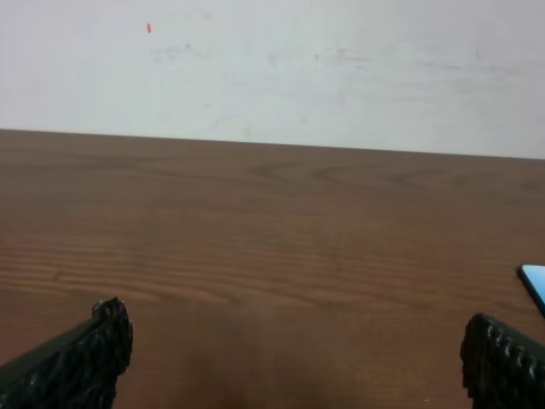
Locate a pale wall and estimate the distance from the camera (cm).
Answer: 294,68, 56.5cm
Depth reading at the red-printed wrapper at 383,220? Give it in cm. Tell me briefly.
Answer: This photo doesn't show any red-printed wrapper.
